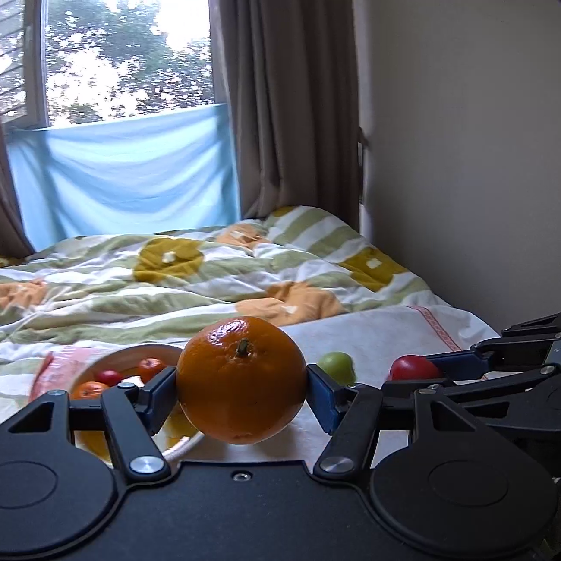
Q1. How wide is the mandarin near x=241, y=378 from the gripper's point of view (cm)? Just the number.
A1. 5.5

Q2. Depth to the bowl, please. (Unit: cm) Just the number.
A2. 32.8

